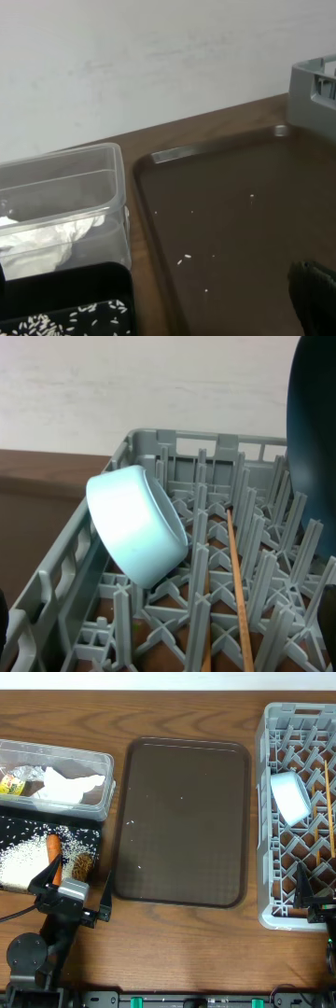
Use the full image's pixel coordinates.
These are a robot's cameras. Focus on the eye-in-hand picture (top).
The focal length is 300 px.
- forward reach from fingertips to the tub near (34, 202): 25.4 centimetres
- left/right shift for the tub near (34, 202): 14.4 centimetres to the left
